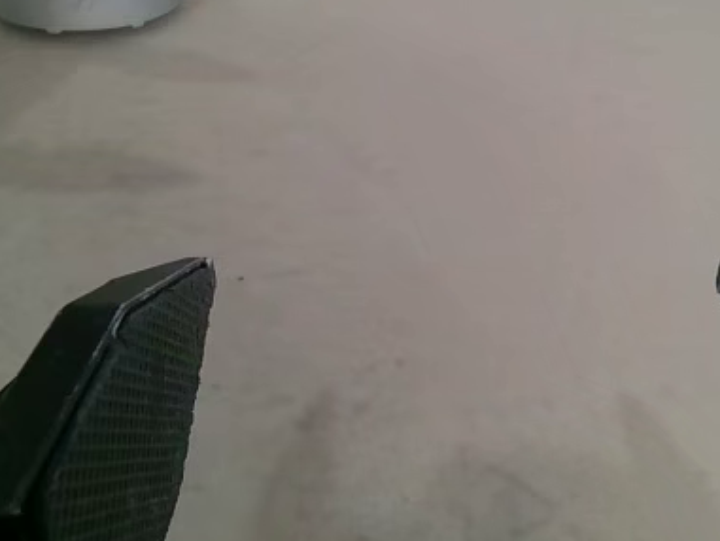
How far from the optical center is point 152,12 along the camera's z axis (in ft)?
1.026

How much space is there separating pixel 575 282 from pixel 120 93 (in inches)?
6.82

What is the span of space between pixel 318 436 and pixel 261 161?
0.352 feet

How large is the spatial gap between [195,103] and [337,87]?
54mm

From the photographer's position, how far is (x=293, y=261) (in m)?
0.208

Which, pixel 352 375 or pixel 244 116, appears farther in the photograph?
pixel 244 116

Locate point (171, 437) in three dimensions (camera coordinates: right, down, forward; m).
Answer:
(-0.021, 0.019, 0.088)

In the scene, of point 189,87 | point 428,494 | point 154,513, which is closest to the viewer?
point 154,513

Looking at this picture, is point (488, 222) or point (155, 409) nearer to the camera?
point (155, 409)

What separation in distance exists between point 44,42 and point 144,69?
47 millimetres

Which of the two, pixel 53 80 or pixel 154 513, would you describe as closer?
pixel 154 513

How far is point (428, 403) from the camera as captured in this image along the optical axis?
17.3 cm

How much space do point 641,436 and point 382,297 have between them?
7.3 cm

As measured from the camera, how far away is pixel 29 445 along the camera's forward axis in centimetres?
6.4

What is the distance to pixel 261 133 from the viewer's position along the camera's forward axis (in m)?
0.256

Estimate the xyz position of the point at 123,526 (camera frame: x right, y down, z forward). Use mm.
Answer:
(-23, 24, 74)

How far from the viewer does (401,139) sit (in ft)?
0.852

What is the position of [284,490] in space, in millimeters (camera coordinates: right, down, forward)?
(-15, 44, 155)

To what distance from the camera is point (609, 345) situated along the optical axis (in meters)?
0.188

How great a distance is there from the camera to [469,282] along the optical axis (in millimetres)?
206

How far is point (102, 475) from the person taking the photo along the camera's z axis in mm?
70

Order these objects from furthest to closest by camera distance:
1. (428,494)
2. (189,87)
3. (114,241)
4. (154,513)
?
(189,87), (114,241), (428,494), (154,513)

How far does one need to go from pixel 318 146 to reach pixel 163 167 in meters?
0.051
